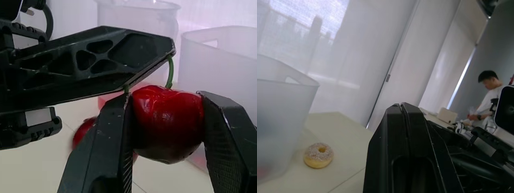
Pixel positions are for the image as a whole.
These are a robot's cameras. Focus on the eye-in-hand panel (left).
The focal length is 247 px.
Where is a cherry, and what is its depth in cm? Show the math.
Pixel: (167, 121)
Edges: (167, 89), (167, 162)
Span in pixels = 162 - 89 = 73 px
True span ≈ 2.6 cm
Distance from the camera = focal length × true span / span in pixels = 247 × 2.6 / 73 = 8.8 cm
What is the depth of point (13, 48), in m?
0.112
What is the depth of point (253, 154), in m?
0.061
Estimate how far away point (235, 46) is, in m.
0.515
